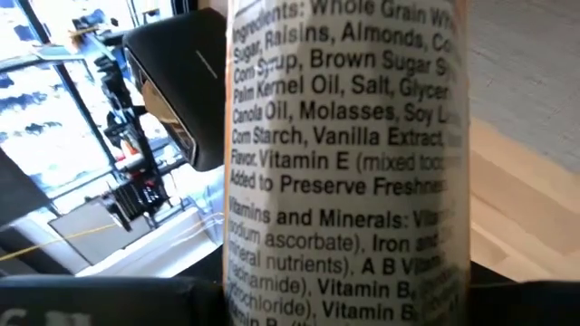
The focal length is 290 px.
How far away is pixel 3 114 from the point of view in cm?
264.4

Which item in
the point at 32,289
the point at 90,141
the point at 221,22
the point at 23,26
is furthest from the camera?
the point at 90,141

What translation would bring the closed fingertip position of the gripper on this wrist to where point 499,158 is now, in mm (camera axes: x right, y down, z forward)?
(205, -27, 193)

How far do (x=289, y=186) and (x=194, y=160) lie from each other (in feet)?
1.534

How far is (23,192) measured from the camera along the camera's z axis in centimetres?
307.9

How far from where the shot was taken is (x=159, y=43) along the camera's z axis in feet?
1.444

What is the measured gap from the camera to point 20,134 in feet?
9.201

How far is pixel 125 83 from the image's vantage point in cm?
180.2

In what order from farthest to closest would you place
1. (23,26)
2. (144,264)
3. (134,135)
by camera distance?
(144,264) > (23,26) > (134,135)

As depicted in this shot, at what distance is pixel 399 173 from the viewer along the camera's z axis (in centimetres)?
3.6

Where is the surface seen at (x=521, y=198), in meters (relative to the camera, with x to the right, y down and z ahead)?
(0.241, 0.034, 0.306)

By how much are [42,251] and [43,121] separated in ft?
5.644

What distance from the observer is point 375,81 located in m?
0.035

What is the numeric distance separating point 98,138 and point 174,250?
2309 millimetres

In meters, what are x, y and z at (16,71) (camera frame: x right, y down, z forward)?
(-2.422, -0.835, 2.551)

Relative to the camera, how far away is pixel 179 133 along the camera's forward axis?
1.521 ft

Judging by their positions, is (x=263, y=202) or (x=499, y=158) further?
(x=499, y=158)

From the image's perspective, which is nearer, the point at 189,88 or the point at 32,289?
the point at 32,289

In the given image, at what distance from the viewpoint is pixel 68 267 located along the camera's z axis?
3.884 metres

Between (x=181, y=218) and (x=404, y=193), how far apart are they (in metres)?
5.072

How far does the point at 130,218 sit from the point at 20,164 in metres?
1.593

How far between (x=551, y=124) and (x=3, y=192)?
4176 mm

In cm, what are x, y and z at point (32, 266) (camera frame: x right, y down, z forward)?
(-318.0, 122.8, 354.4)

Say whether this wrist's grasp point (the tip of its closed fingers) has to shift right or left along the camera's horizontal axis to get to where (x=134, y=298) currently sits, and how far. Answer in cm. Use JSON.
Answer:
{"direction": "left", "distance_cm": 3.0}

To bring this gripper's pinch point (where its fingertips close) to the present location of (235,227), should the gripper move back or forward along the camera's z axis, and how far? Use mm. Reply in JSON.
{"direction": "back", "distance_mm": 69}

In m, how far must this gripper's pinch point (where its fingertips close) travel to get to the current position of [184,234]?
5.129
